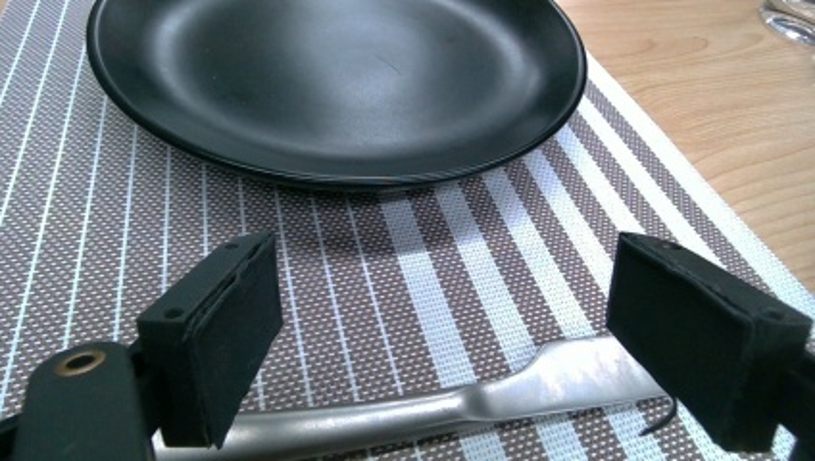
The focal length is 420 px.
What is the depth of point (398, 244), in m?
0.151
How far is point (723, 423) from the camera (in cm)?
6.8
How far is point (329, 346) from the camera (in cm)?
12.7
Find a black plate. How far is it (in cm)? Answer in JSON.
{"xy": [323, 93], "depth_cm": 18.6}
